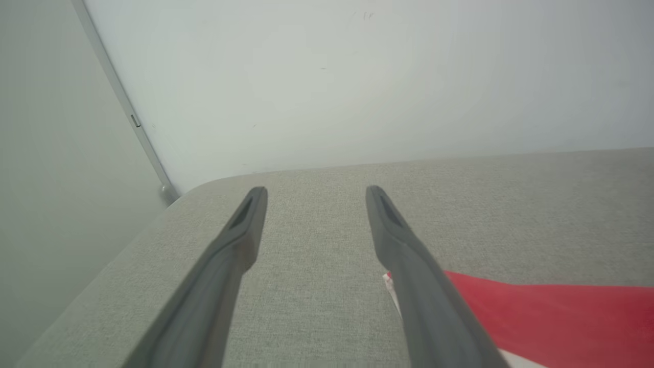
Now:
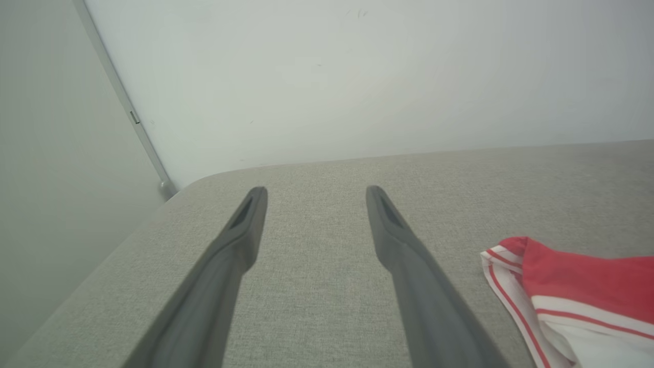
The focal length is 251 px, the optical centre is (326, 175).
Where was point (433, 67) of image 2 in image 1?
[440, 70]
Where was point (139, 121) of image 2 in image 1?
[140, 125]
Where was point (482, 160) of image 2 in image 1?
[494, 168]
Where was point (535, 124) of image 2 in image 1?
[546, 129]
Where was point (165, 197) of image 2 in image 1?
[166, 202]
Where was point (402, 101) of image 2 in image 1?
[408, 105]
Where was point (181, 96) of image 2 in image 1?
[182, 99]
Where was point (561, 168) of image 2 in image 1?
[578, 178]
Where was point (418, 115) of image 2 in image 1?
[424, 119]
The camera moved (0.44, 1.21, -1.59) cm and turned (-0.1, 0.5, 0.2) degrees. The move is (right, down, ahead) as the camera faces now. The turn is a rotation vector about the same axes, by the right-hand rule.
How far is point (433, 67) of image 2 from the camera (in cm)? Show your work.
In image 1: (440, 70)
Lens distortion: small
With the camera's turn undone = (440, 70) rotated by (0.1, -0.5, -0.2) degrees = (437, 70)
Shift in x = 437 − 433 = 4 px, too small to triangulate
Depth by eye ≈ 57.2 cm
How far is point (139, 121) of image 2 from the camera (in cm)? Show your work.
In image 1: (140, 125)
Lens distortion: small
With the camera's turn undone = (140, 125) rotated by (0.1, -0.5, -0.2) degrees = (136, 125)
Shift in y = 125 − 121 = 4 px, too small to triangulate
Depth by eye ≈ 74.4 cm
